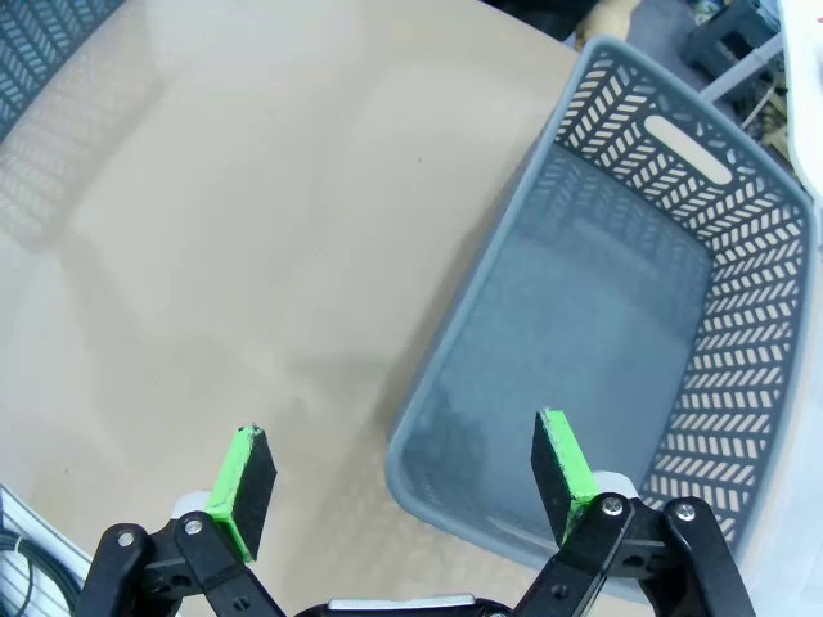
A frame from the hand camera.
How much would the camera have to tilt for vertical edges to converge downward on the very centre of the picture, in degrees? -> 13°
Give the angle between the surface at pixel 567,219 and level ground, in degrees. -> 0°
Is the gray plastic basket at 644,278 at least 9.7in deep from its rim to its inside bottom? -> No
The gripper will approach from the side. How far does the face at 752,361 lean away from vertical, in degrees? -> 1°
